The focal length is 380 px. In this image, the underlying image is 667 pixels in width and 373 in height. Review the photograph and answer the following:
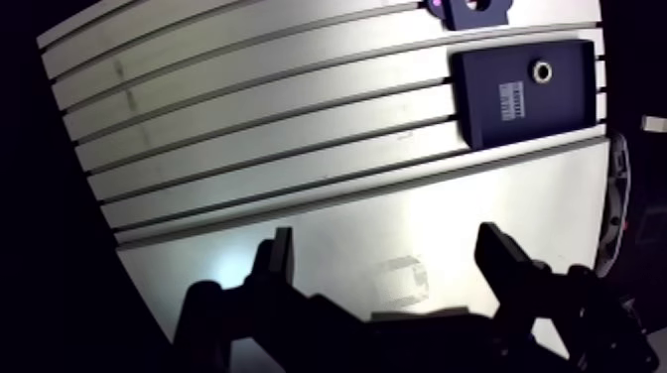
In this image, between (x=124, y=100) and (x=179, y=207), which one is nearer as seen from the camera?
(x=124, y=100)

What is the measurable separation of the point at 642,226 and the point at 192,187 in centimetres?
242.1

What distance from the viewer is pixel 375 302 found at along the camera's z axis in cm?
58.0

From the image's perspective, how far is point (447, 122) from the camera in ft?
1.549

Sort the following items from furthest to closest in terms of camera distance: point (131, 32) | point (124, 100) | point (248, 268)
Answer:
point (248, 268) > point (124, 100) > point (131, 32)

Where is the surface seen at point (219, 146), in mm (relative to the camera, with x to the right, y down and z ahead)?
(-129, -57, 481)

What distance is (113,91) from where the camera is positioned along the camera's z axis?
1.476ft

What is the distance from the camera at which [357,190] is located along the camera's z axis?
509 mm

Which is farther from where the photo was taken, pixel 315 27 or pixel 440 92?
pixel 440 92

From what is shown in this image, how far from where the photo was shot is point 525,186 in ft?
1.639

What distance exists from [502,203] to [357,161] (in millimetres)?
227

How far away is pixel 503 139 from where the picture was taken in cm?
47.0

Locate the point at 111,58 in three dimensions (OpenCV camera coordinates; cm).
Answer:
(-27.3, -17.5, 42.6)

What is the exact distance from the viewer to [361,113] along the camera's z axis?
46.5cm

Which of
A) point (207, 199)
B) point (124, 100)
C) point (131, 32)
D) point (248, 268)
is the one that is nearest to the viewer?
point (131, 32)

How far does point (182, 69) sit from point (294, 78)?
142 mm

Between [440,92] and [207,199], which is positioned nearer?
[440,92]

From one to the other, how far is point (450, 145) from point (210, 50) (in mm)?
329

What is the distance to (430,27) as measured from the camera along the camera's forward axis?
16.49 inches

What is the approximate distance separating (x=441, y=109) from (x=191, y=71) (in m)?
0.319

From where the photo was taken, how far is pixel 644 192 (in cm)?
157.2

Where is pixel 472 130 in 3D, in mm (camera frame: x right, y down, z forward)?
(192, -75, 445)

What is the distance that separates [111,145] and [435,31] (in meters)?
0.456
